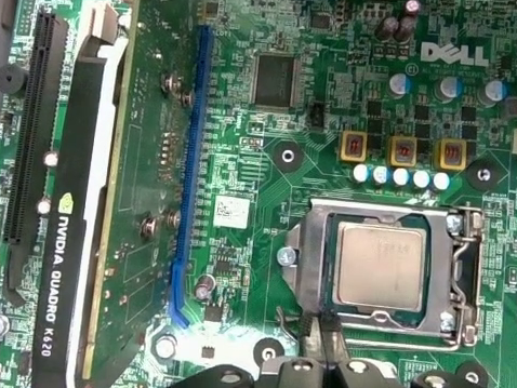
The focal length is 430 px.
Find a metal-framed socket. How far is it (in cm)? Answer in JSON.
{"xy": [461, 277], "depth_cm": 15.7}
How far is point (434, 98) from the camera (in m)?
0.165
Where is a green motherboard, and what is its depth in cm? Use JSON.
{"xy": [278, 36], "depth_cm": 16.9}
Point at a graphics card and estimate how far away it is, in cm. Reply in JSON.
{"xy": [84, 231], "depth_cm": 9.6}
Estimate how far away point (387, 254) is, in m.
0.156
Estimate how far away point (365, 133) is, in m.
0.157
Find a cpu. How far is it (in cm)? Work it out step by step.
Position in the image: (381, 266)
Opposite edges: (335, 262), (423, 269)
Size in pixels = sqrt((423 - 335)^2 + (269 - 262)^2) = 88 px
True size: about 3.2 cm
Depth = focal length * true size / size in pixels = 430 * 3.2 / 88 = 15.6 cm
